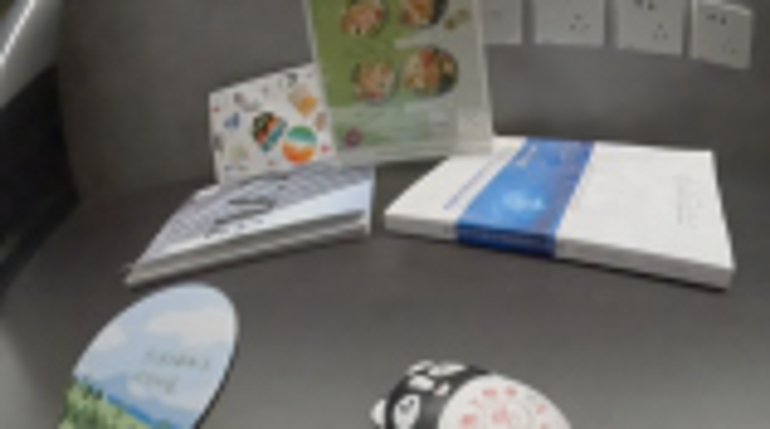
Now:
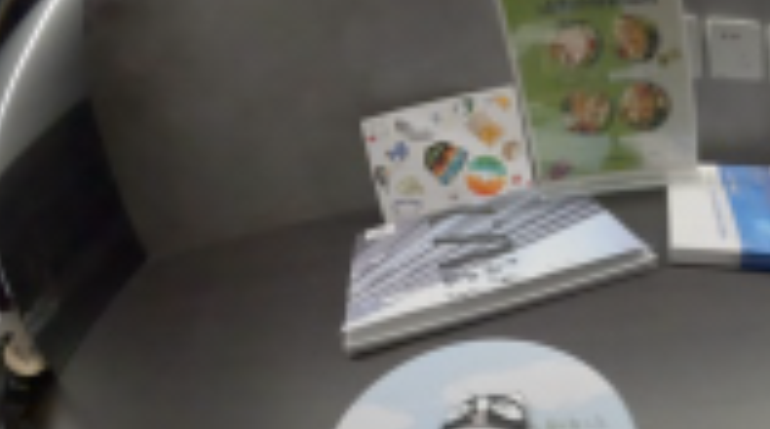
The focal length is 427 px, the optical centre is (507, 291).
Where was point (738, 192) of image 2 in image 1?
[522, 165]
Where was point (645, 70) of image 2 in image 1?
[431, 36]
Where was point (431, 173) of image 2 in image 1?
[255, 140]
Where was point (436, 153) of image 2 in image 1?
[261, 123]
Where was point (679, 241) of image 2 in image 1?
[397, 208]
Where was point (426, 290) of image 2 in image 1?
[191, 240]
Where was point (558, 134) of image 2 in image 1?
[348, 103]
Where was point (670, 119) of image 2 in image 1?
[457, 86]
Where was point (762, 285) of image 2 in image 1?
[472, 263]
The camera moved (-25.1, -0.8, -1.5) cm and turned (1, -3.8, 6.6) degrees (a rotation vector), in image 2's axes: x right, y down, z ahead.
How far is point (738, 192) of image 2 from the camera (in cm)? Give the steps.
In image 1: (522, 165)
Lens distortion: too large to triangulate
Depth by eye ~ 45.4 cm
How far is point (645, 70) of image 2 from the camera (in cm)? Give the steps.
In image 1: (431, 36)
Lens distortion: too large to triangulate
Depth by eye ~ 43.3 cm
